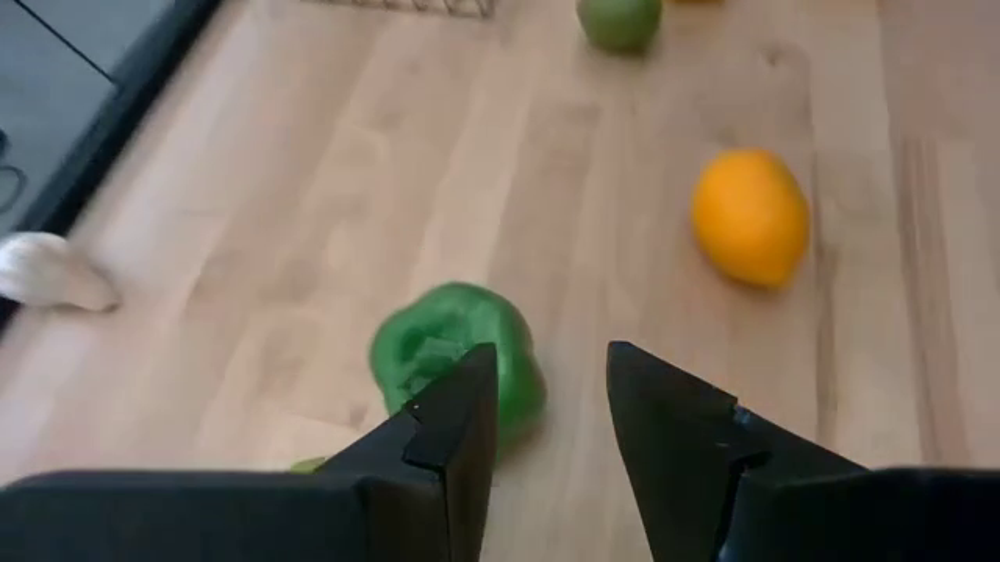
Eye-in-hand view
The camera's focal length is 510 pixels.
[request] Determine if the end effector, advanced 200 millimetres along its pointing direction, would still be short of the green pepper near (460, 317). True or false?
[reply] false
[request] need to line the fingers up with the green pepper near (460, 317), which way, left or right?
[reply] left
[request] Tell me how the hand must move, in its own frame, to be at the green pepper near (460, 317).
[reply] left 29 millimetres, down 32 millimetres, forward 105 millimetres
